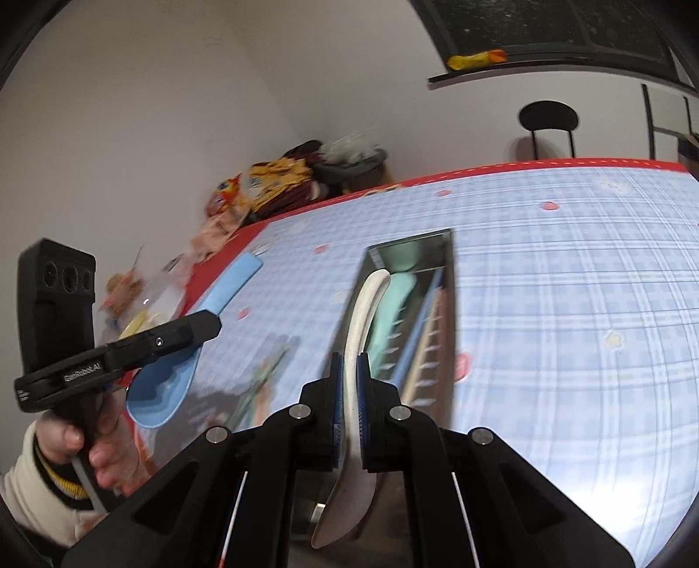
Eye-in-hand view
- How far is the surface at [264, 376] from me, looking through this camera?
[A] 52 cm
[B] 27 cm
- [B] 27 cm
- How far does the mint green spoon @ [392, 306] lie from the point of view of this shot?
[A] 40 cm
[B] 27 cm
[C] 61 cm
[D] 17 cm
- [B] 27 cm
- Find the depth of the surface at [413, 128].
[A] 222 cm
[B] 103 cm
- [B] 103 cm
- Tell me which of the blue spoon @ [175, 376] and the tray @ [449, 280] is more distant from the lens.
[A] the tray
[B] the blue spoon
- [A] the tray
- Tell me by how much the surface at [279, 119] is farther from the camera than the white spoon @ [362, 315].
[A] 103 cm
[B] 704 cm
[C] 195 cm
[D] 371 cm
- [A] 103 cm
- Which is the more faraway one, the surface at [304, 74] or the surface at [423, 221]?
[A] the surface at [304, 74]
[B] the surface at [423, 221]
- [A] the surface at [304, 74]
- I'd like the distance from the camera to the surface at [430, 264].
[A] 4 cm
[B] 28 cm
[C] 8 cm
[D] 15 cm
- [B] 28 cm
